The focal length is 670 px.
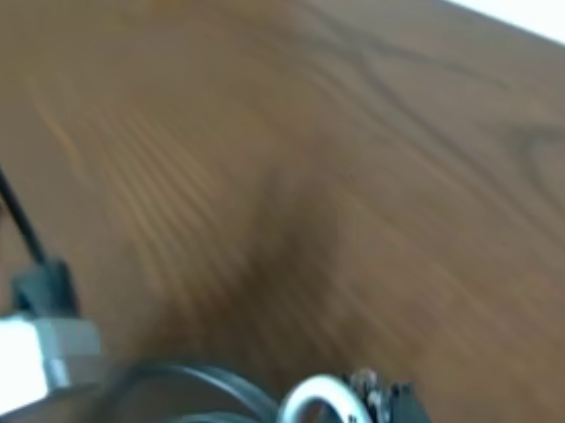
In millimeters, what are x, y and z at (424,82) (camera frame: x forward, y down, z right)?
(516, -102, 113)

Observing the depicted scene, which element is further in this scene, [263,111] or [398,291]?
[263,111]

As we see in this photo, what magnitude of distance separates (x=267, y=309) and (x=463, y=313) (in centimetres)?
11.9

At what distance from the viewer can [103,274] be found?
0.484 meters

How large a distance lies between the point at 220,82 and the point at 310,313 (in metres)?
0.299

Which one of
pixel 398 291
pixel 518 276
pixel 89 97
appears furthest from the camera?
pixel 89 97

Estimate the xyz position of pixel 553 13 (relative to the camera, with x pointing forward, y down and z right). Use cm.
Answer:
(48.1, -15.1, 20.5)

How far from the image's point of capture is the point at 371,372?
1.148 ft

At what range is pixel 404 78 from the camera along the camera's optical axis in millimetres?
529

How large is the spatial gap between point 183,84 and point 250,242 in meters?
0.244

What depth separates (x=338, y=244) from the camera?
425 mm

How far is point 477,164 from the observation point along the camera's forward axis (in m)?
0.432

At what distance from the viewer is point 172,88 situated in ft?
2.108

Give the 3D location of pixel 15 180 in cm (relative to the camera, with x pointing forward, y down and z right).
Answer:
(62.1, -2.8, -23.6)

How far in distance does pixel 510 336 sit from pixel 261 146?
0.263 meters

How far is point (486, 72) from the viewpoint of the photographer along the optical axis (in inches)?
19.57

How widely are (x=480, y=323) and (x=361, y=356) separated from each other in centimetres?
6.6

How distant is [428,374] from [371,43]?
0.337 metres

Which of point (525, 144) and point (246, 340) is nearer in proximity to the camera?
point (246, 340)

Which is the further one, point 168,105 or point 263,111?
point 168,105

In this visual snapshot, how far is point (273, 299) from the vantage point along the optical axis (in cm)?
41.2

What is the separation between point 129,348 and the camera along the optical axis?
42.5cm

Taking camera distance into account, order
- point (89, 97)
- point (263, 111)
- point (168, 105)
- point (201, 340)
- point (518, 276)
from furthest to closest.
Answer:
1. point (89, 97)
2. point (168, 105)
3. point (263, 111)
4. point (201, 340)
5. point (518, 276)
